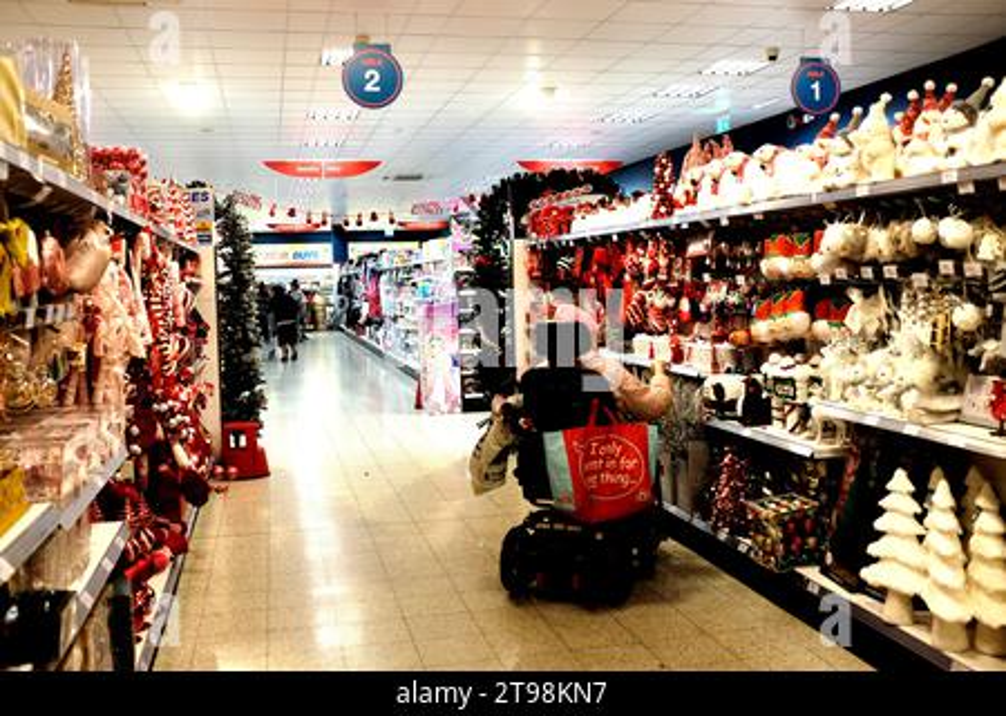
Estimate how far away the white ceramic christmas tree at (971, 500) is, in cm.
345.1
